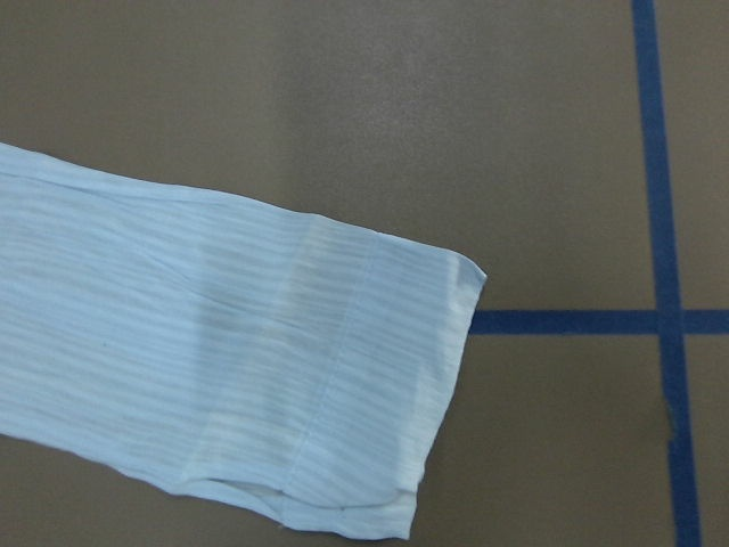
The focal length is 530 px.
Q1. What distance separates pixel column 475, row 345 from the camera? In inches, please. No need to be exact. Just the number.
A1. 8

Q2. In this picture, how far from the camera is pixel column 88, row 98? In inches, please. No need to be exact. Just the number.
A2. 9

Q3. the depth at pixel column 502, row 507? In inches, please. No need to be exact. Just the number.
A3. 8

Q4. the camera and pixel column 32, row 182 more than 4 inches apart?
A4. Yes

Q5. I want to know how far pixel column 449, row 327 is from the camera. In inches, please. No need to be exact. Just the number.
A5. 8

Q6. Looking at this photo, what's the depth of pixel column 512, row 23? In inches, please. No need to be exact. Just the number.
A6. 9

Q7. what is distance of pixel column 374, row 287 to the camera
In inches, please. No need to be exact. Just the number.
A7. 8

